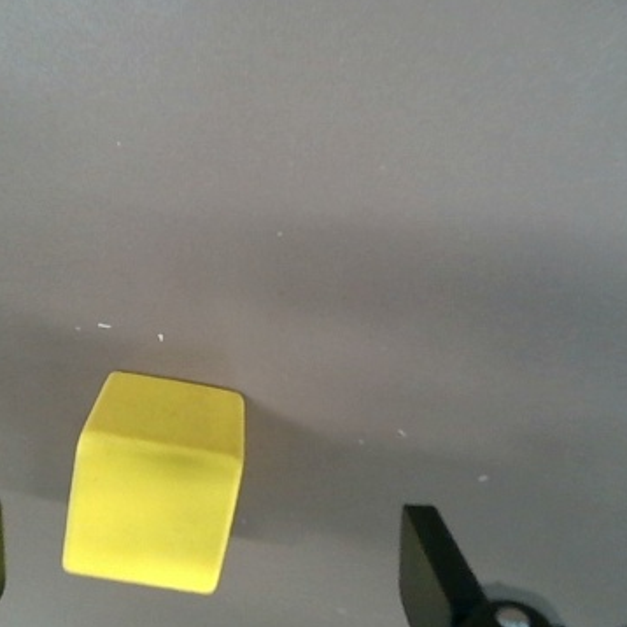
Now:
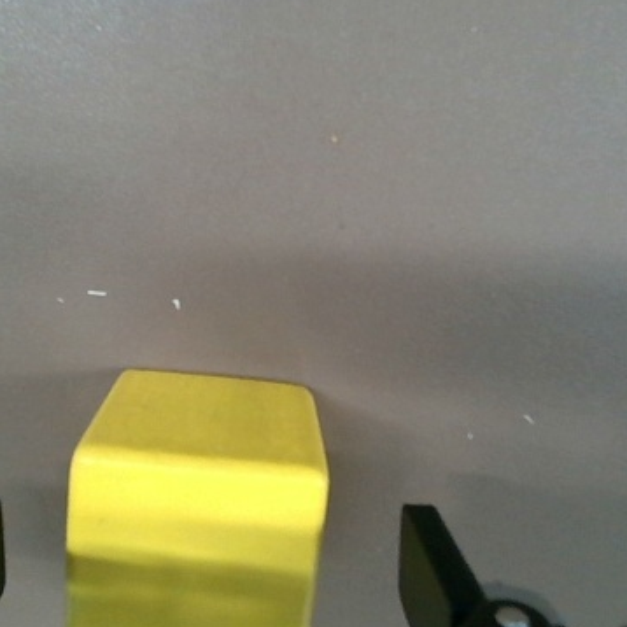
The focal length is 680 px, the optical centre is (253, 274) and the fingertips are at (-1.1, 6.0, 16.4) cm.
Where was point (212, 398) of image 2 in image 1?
[173, 399]
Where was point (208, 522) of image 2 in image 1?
[165, 486]
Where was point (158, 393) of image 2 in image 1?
[136, 392]
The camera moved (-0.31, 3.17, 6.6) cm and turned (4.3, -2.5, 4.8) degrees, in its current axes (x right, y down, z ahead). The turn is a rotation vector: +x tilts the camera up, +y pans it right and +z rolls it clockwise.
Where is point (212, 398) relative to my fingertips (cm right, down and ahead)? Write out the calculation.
Match in image 1: (173, 399)
Lens distortion: small
Without the rotation = (173, 399) rotated by (-4.3, 2.5, -4.8) degrees = (215, 457)
Shift in y = 457 - 398 = 59 px
Pixels from centre = 457 - 274 = 183 px
Depth = (focal length * move down - pixels from centre * move ahead) / shift = (680 * 3.17 - 183 * 6.6) / 59 = (2155.6 - 1207.8) / 59 = 947.8 / 59 = 16.1 cm
Right of the camera = (x - centre x) * depth / focal length = (212 - 253) * 16.1 / 680 = -1.0 cm
Down from the camera = (y - centre y) * depth / focal length = (398 - 274) * 16.1 / 680 = 2.9 cm
From the fingertips = (right, down, depth) - fingertips = (-1.0, 2.9, 16.1) - (-1.1, 6.0, 16.4) = (0.1, -3.1, -0.3) cm
Between the fingers? no
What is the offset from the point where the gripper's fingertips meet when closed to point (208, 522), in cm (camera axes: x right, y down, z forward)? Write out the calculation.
Match in image 1: (165, 486)
Lens distortion: small
Without the rotation = (165, 486) rotated by (-4.3, 2.5, -4.8) degrees = (214, 548)
Shift in y = 548 - 522 = 26 px
Pixels from centre = 548 - 274 = 274 px
Depth = (focal length * move down - pixels from centre * move ahead) / shift = (680 * 3.17 - 274 * 6.6) / 26 = (2155.6 - 1808.4) / 26 = 347.2 / 26 = 13.4 cm
Right of the camera = (x - centre x) * depth / focal length = (208 - 253) * 13.4 / 680 = -0.9 cm
Down from the camera = (y - centre y) * depth / focal length = (522 - 274) * 13.4 / 680 = 4.9 cm
From the fingertips = (right, down, depth) - fingertips = (-0.9, 4.9, 13.4) - (-1.1, 6.0, 16.4) = (0.2, -1.1, -3.0) cm
Between the fingers? maybe
